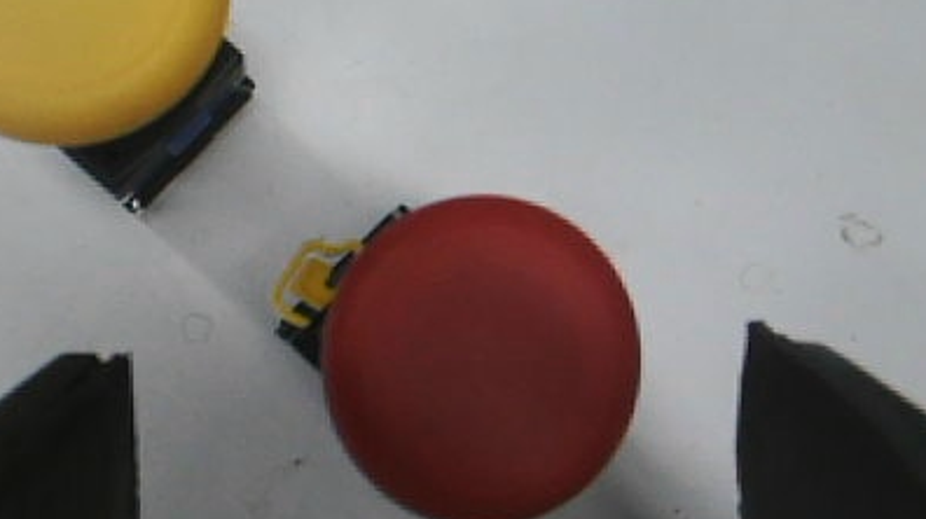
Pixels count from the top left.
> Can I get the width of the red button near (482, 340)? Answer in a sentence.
In reality, the red button near (482, 340) is 0.038 metres wide.
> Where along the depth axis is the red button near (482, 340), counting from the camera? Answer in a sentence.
Measured from the camera, the red button near (482, 340) is 0.136 metres away.
